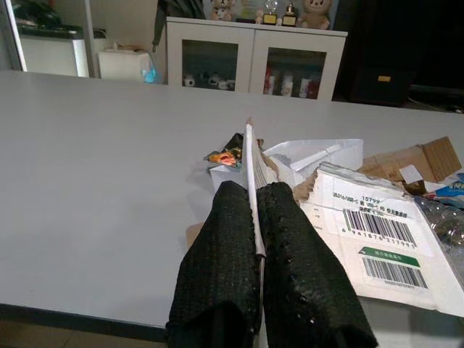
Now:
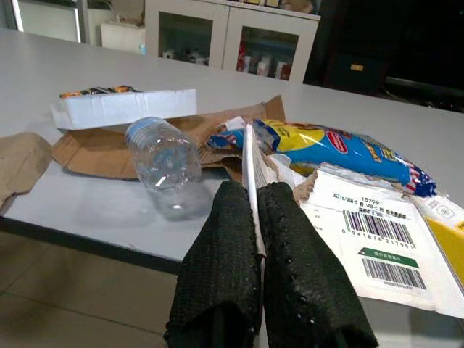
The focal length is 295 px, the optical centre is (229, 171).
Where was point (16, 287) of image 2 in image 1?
out of view
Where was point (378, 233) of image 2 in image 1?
moved
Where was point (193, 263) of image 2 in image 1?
on the gripper
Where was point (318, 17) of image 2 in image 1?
[345, 33]
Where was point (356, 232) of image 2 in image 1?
moved
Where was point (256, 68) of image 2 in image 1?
[279, 87]
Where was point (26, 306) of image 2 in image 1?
out of view
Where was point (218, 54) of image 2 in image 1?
[244, 77]
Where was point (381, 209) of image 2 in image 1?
moved
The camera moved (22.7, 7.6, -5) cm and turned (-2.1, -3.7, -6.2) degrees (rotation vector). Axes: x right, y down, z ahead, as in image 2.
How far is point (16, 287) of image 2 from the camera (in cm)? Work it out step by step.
Same point in image 1: out of view, so can't triangulate
Depth by eye: about 86.8 cm
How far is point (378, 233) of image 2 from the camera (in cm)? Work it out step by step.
Same point in image 1: it moved, so can't triangulate
Depth by eye: about 13.6 cm
